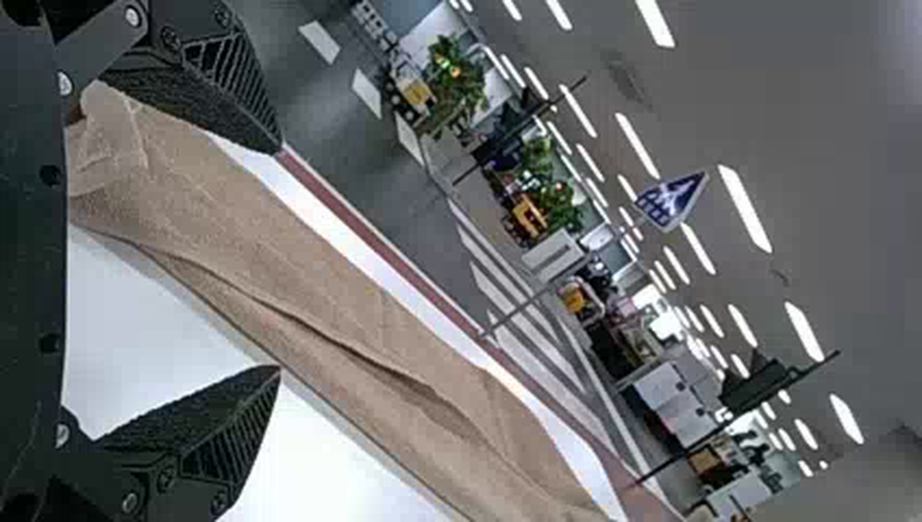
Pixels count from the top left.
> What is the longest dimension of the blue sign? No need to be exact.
0.4 m
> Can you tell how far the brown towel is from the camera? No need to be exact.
0.3 m
